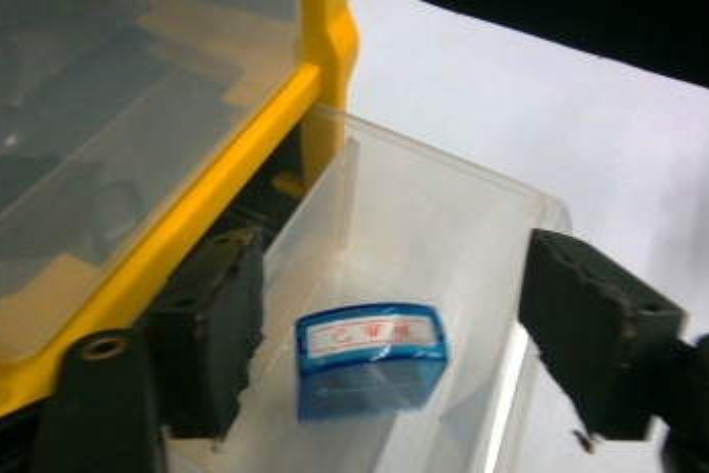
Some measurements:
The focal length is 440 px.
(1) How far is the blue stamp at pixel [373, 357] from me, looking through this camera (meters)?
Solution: 0.130 m.
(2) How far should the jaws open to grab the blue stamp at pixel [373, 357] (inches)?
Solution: 1.8 in.
